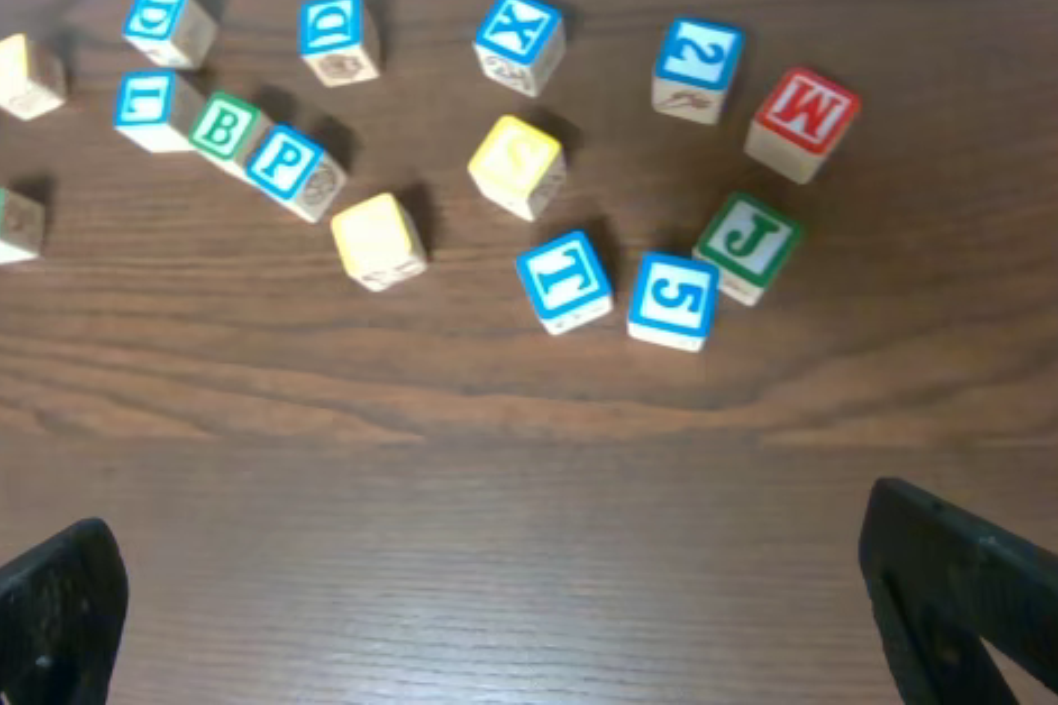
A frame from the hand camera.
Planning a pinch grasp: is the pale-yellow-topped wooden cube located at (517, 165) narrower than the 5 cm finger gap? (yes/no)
Yes.

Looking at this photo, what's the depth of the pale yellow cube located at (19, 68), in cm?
39 cm.

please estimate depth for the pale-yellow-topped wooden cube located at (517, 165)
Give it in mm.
310 mm.

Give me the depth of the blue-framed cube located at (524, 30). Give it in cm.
32 cm.

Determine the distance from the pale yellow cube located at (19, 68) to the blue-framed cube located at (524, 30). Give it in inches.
11 in.

